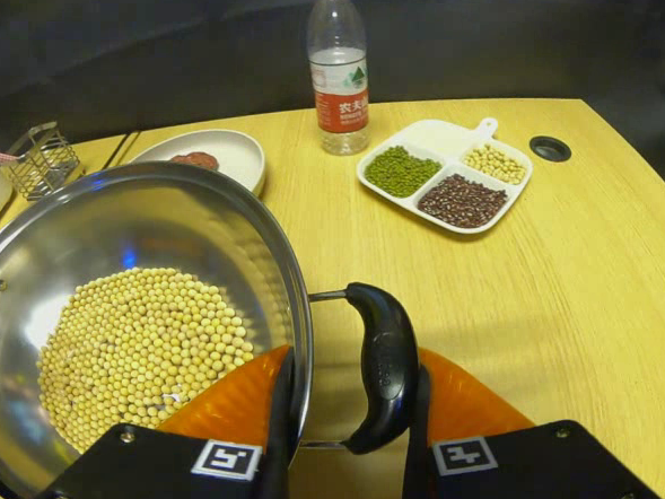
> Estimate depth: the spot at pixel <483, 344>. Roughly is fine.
0.24 m.
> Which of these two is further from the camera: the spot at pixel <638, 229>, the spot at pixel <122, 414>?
The spot at pixel <638, 229>.
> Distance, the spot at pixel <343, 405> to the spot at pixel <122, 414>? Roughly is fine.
0.14 m.
